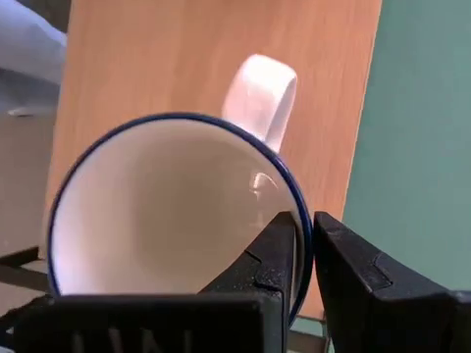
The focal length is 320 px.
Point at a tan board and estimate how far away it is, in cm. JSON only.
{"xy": [157, 50], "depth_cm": 19.9}
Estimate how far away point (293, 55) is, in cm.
19.2
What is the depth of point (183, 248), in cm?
12.4
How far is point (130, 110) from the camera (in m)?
0.202
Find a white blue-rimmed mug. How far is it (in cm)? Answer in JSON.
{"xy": [177, 187], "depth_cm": 11.9}
